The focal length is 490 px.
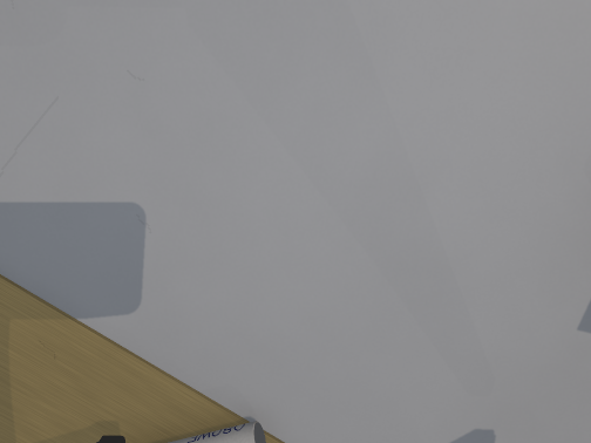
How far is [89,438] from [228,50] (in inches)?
4.77

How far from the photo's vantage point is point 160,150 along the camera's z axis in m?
0.125

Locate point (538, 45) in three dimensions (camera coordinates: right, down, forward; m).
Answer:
(0.057, -0.041, 0.112)

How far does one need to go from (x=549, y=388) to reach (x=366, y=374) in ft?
0.175

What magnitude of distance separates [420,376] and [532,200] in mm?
58

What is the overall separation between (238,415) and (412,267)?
6.9 cm

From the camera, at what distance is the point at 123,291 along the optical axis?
136 millimetres

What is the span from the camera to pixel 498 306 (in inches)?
5.13

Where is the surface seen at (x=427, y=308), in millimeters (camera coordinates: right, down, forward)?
(36, 24, 132)

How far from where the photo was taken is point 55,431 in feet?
0.490

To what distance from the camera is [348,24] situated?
0.113 meters

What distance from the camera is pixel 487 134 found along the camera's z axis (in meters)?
0.118

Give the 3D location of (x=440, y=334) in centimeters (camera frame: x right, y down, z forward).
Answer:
(4.1, 3.2, 13.4)

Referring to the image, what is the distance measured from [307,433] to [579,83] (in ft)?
0.396

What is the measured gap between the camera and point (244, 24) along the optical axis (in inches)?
4.53

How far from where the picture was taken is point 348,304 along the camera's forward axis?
0.133 metres

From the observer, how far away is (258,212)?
127 mm
